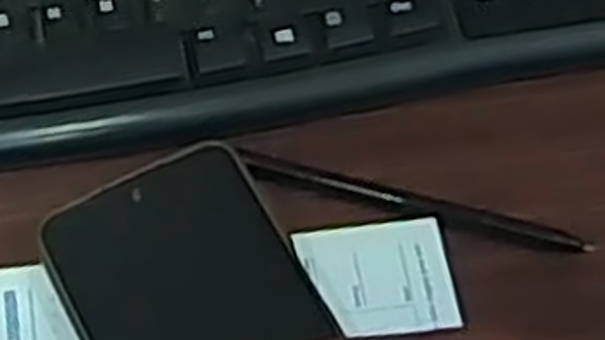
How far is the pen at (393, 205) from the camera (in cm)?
42.7
